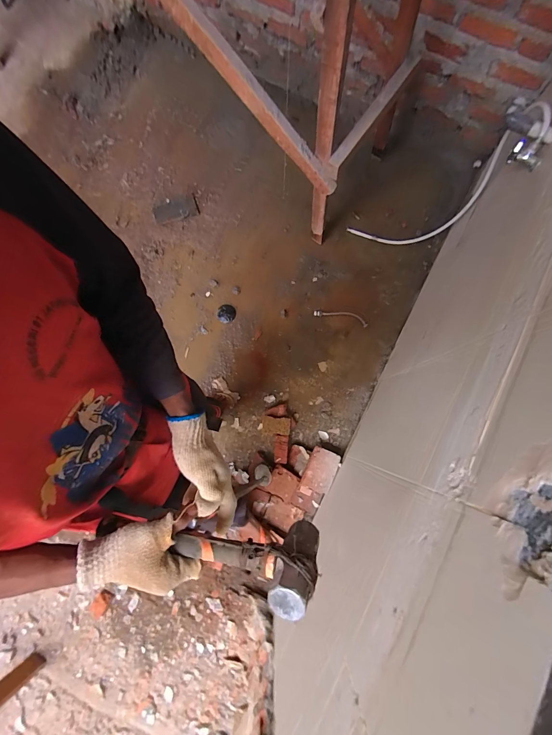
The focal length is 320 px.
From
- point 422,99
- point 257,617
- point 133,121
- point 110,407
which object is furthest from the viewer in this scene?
point 133,121

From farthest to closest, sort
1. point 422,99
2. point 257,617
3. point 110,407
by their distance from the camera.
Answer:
point 422,99
point 257,617
point 110,407

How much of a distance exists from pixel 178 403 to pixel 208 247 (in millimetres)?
1142

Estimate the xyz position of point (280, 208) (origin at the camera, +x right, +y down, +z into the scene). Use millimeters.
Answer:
(18, -695, 1387)

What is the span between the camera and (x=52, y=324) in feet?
0.75

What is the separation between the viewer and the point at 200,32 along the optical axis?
80.2cm

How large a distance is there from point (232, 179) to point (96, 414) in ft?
4.69

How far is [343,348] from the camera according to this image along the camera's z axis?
4.466 ft

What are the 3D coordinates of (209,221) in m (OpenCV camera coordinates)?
(-0.295, -0.653, 1.414)

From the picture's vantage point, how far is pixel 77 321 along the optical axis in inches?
10.09

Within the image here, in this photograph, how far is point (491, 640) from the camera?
1.096 feet

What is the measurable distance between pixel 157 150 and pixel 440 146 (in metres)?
1.30

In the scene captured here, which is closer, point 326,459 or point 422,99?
point 326,459

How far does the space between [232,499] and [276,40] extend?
69.15 inches

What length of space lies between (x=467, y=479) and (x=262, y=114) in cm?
108.0

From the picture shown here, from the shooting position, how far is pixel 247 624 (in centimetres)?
108.3

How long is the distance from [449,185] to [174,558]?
6.127 feet

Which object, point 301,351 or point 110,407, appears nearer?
point 110,407

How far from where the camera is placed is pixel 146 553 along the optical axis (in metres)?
0.35

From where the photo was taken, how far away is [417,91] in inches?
50.73

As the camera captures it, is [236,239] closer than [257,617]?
No

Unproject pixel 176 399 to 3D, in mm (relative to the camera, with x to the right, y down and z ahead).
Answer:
(-134, 43, 426)

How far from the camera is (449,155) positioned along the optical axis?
1.47 m
